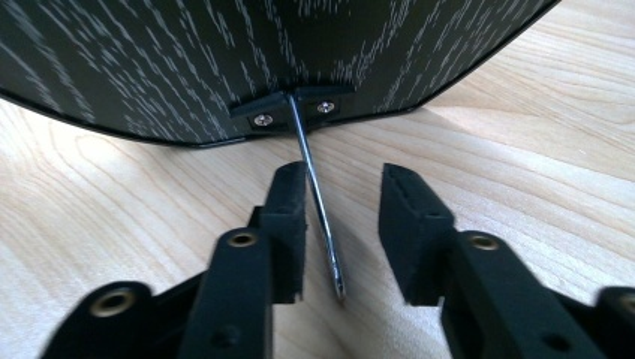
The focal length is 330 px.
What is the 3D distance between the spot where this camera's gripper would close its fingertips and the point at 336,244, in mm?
18

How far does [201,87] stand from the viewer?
10.5 centimetres

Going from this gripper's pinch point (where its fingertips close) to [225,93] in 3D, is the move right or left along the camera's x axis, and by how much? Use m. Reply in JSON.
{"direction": "left", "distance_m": 0.040}

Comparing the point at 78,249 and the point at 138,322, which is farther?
the point at 78,249

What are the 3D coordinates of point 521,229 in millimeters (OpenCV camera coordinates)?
(76, 19, 120)

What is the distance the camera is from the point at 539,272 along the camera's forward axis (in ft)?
0.363

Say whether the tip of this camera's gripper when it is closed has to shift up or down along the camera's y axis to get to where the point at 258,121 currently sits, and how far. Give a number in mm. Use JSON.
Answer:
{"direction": "up", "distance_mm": 25}

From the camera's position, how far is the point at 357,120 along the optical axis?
0.486 feet

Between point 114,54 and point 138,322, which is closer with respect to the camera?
point 138,322

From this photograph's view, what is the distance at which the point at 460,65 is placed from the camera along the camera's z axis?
4.79 inches

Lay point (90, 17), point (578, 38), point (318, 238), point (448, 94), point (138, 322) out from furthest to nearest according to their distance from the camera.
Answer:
point (578, 38), point (448, 94), point (318, 238), point (90, 17), point (138, 322)

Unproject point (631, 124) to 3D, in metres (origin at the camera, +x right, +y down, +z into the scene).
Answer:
(0.140, -0.024, 0.145)

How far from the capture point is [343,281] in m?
0.111

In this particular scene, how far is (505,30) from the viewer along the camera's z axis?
10.7cm

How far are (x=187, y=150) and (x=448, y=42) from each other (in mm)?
111

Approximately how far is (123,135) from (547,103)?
18.5 cm

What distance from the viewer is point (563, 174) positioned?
13.2 cm

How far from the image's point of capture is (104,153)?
14.3 cm

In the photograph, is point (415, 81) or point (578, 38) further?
point (578, 38)

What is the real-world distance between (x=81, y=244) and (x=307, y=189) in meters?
0.087

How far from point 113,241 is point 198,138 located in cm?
5.1

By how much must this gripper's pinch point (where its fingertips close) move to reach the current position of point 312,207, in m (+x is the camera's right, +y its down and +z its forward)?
(-0.011, 0.004, 0.014)

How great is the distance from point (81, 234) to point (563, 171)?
0.633 feet

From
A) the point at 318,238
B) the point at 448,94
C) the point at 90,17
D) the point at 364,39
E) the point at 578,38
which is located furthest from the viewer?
the point at 578,38

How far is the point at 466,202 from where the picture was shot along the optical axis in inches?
4.97

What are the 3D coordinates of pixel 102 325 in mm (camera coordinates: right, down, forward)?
(-34, 23, 51)
